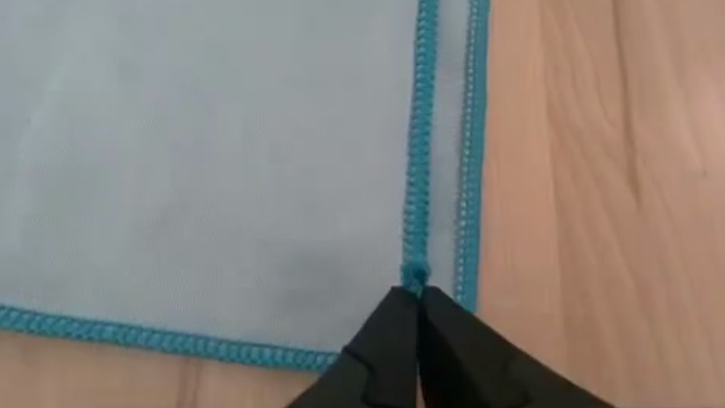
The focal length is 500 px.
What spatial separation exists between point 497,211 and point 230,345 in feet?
0.250

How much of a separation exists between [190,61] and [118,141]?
0.096 feet

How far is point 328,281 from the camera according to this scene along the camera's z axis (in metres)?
0.124

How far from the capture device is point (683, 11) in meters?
0.163

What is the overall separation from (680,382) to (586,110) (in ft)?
0.257

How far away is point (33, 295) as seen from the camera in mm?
116

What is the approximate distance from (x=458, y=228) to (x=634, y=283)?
5.0 centimetres

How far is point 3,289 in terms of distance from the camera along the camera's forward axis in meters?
0.116

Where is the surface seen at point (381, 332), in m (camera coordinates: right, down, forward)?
(0.003, 0.021, 0.080)

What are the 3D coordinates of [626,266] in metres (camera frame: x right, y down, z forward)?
(0.071, 0.017, 0.134)

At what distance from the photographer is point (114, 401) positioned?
4.37 inches

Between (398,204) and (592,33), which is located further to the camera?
(592,33)

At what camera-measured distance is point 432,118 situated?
14.1 cm

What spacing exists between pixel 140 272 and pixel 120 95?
0.158 ft

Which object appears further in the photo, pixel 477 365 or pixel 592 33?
pixel 592 33

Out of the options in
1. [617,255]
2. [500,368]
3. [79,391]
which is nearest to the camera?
[500,368]

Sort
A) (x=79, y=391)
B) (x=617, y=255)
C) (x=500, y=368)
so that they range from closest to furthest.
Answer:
1. (x=500, y=368)
2. (x=79, y=391)
3. (x=617, y=255)

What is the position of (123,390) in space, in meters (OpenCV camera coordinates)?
(-0.054, 0.042, 0.112)

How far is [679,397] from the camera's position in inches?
4.88

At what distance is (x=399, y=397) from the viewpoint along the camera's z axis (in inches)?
2.37

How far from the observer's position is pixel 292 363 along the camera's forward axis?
0.116 meters

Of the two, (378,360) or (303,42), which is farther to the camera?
(303,42)

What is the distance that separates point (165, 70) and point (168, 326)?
6.8 cm
